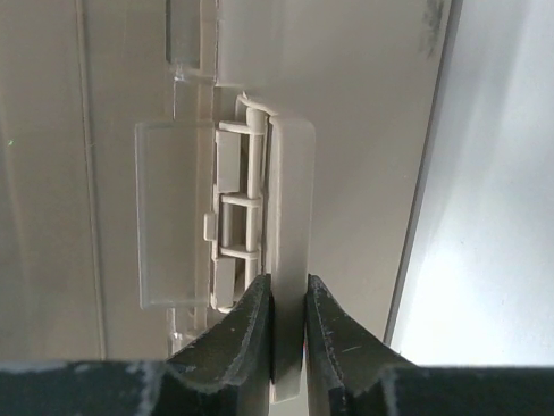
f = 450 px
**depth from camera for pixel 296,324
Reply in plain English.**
Relative to the camera, pixel 296,324 sits at a depth of 0.124 m.

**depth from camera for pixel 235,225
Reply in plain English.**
Relative to the camera, pixel 235,225 sits at a depth of 0.148 m.

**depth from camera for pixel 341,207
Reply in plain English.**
Relative to the camera, pixel 341,207 sits at a depth of 0.184 m.

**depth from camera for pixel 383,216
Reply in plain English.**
Relative to the camera, pixel 383,216 sits at a depth of 0.198 m.

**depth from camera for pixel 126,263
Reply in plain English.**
Relative to the camera, pixel 126,263 sits at a depth of 0.170 m.

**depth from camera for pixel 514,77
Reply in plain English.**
Relative to the camera, pixel 514,77 sits at a depth of 0.161 m.

